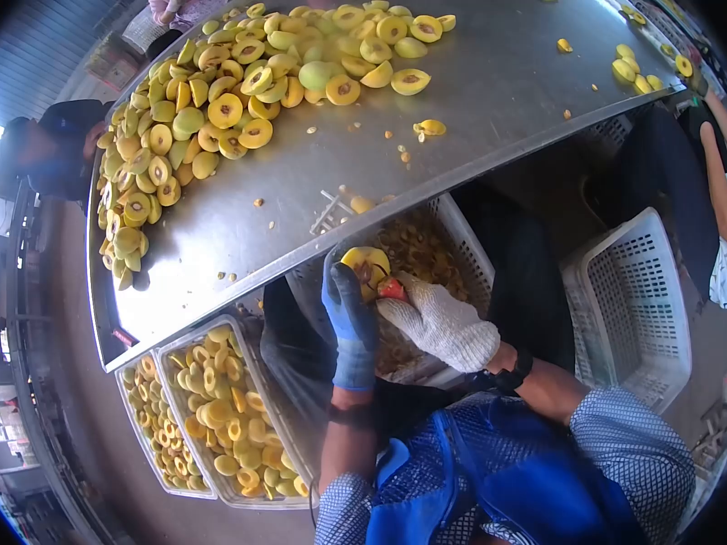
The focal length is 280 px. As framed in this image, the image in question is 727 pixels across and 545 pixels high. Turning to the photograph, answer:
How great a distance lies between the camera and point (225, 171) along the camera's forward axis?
1.577 feet

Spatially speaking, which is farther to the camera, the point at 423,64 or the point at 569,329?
the point at 423,64

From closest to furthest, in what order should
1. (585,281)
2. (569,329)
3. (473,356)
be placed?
1. (473,356)
2. (569,329)
3. (585,281)

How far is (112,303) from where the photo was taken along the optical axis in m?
0.533

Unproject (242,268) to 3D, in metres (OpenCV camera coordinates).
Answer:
(-0.203, -0.006, 0.437)

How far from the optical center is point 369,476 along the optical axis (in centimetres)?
29.8

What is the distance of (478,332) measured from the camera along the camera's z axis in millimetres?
282

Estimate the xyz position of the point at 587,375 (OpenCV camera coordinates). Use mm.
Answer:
(619, 281, 538)

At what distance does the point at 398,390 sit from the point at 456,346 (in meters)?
0.207

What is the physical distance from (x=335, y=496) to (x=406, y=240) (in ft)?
2.034

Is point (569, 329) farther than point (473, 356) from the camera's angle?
Yes

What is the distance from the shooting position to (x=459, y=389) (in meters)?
0.436

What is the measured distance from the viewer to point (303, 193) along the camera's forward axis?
43.0cm

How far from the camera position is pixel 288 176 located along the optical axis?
1.449 ft

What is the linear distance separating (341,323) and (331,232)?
0.122m

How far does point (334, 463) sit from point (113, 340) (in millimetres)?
690

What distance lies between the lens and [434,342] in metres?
0.289

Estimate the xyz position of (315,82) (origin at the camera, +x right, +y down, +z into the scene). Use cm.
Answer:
(-8.3, -34.0, 40.8)

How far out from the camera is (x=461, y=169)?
33.5 cm

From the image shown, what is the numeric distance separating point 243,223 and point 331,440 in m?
0.375

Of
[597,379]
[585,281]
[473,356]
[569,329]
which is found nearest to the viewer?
[473,356]

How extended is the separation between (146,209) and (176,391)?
520 millimetres
